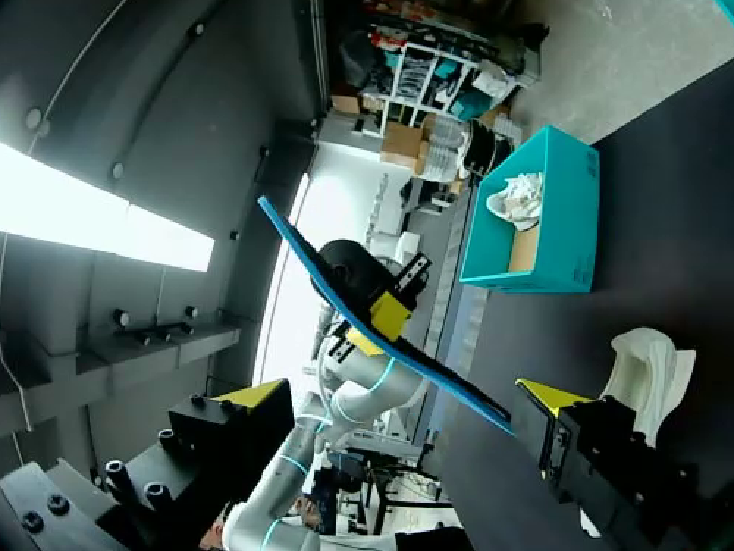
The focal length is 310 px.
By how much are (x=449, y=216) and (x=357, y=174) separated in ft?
11.94

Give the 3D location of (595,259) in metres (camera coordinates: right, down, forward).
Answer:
(0.412, -0.029, 0.449)

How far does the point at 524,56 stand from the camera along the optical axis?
223.9 centimetres

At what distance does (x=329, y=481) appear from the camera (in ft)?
14.51

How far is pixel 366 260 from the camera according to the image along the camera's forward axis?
1.037 feet

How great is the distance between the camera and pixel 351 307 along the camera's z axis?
0.627 feet

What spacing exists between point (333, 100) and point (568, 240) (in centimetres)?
485.5

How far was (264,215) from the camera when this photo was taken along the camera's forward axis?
4.87 metres

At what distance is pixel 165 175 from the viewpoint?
255.8cm

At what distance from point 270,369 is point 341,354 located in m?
5.01

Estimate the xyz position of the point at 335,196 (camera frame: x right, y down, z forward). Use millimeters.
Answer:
(-538, -1306, 4988)

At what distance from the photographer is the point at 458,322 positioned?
1.31m

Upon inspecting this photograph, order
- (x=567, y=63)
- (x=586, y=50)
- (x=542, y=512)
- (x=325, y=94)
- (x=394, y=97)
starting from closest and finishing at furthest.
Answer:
(x=542, y=512), (x=586, y=50), (x=567, y=63), (x=394, y=97), (x=325, y=94)

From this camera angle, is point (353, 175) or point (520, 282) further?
point (353, 175)

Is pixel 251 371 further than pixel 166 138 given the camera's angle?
Yes

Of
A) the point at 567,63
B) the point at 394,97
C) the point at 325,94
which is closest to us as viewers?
the point at 567,63

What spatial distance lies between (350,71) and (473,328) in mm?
3268

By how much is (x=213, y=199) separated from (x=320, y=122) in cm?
239.4

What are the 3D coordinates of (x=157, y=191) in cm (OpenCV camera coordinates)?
(-215.6, -82.4, 253.3)

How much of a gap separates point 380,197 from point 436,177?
154.3 centimetres

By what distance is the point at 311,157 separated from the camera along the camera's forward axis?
494.0 centimetres

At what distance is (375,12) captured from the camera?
2.22 metres

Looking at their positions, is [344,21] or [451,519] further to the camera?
[344,21]
